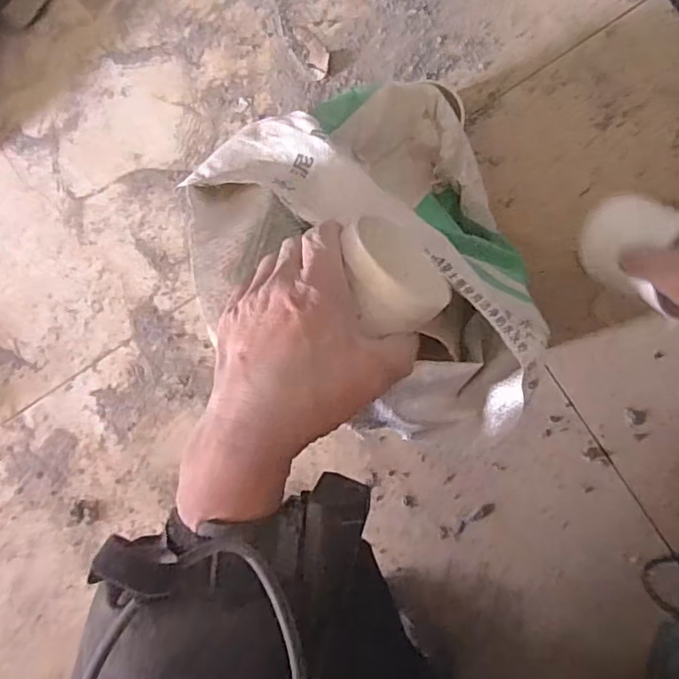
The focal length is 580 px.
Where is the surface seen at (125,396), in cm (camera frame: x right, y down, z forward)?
(-26.4, 6.5, 74.4)

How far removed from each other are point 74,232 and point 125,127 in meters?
0.152

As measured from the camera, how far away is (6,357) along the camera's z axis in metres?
0.763

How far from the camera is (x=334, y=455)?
69.9 cm

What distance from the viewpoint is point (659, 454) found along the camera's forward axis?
2.037 ft

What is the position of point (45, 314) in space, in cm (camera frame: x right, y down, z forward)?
(-37.5, -3.7, 75.8)

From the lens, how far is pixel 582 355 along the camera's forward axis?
0.639 m

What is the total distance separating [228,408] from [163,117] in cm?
54.2

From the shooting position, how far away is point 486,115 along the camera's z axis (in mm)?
644

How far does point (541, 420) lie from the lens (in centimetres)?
64.6

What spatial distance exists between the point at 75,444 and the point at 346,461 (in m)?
0.343

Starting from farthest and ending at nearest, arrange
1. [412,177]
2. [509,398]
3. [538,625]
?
[538,625] > [412,177] > [509,398]

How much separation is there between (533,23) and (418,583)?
0.651m

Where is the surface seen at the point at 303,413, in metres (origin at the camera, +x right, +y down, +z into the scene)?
(-0.018, 0.036, 0.304)

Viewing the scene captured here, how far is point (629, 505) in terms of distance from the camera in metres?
0.631

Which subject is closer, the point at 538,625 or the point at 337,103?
the point at 337,103

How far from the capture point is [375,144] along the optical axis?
1.867ft

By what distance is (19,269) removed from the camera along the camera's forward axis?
0.768 metres

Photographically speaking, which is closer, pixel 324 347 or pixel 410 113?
pixel 324 347

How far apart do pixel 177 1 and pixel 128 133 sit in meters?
0.179

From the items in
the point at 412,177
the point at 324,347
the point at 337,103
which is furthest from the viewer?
the point at 412,177

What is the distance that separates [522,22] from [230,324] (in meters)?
0.538

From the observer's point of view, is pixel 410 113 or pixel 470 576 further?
pixel 470 576
